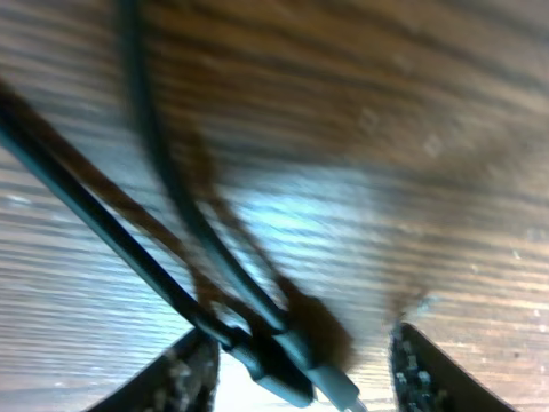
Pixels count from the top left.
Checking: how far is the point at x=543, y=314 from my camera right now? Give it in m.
The depth is 0.096 m.
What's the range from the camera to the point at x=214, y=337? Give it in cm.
It's 9.1 cm away.
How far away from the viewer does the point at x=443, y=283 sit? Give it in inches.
The depth is 3.4 in.
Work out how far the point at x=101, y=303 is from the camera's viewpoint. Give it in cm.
The camera is 9.1 cm from the point at x=101, y=303.
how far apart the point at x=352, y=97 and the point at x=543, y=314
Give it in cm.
Estimated: 8.8 cm.
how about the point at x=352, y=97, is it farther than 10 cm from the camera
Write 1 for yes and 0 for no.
0
